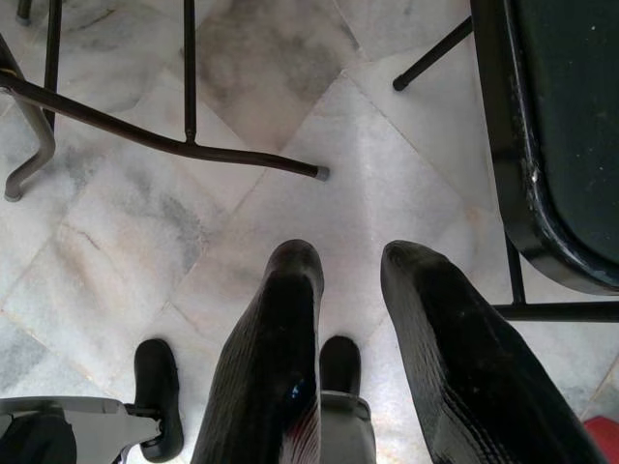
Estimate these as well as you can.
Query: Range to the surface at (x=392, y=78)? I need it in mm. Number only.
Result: 721
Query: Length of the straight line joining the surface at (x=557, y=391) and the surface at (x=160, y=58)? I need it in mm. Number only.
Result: 892
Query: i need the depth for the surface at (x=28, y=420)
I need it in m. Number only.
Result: 0.353
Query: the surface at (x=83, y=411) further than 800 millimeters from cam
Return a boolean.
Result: false
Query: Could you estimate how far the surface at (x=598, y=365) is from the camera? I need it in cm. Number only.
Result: 64.6
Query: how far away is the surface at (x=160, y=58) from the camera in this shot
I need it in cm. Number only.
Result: 79.4
